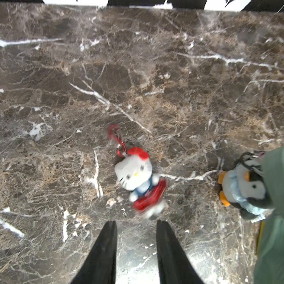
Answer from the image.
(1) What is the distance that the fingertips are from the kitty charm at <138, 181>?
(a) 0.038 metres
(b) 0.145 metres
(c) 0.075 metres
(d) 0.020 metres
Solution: (b) 0.145 metres
